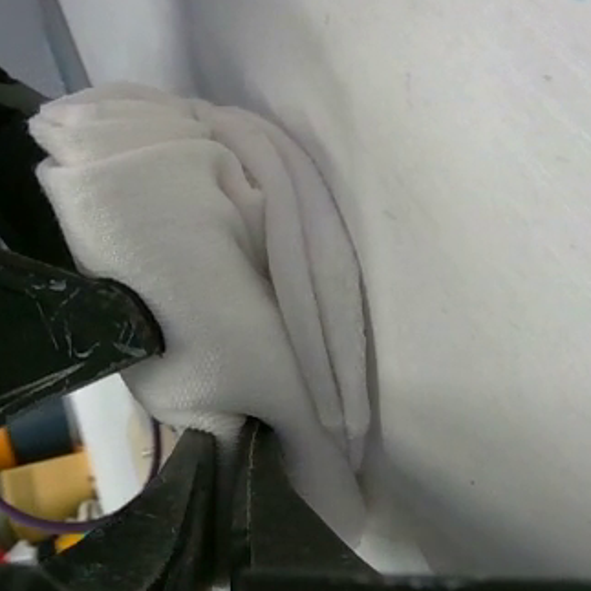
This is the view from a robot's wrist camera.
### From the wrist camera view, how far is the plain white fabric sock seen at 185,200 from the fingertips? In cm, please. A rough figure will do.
About 5 cm.

